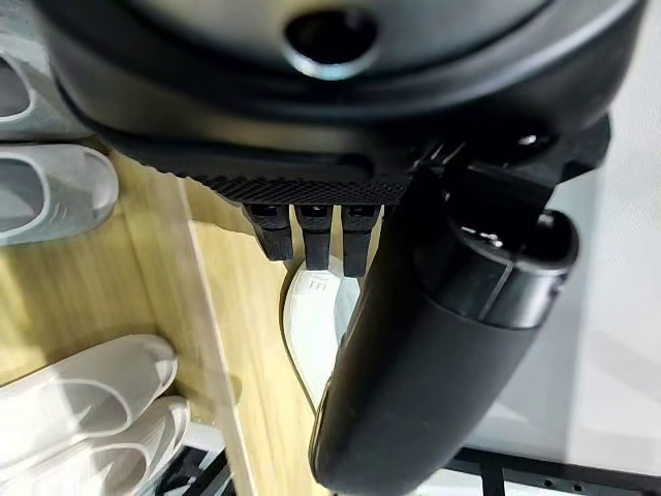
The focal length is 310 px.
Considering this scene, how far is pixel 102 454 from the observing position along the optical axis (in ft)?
1.26

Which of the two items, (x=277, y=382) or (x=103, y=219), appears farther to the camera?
(x=103, y=219)

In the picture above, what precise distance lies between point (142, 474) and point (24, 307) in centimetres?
24.5

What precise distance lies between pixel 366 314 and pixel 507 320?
0.03 metres

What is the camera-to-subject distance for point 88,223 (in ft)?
1.21

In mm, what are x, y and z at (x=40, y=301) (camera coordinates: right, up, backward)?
(-355, -47, -360)

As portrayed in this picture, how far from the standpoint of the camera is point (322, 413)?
9.1 centimetres

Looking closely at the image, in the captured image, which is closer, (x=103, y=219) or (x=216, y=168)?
(x=216, y=168)

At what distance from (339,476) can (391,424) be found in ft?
0.09

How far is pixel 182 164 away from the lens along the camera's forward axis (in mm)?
64

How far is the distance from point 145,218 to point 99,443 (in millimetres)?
294

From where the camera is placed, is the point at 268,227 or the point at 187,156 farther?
the point at 268,227

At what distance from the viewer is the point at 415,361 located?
0.215 feet

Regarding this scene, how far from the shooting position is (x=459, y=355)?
0.202 feet

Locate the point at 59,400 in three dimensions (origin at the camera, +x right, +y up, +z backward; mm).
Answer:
(-323, -157, -348)

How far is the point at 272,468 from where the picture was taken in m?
0.22

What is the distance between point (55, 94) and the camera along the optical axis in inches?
12.35
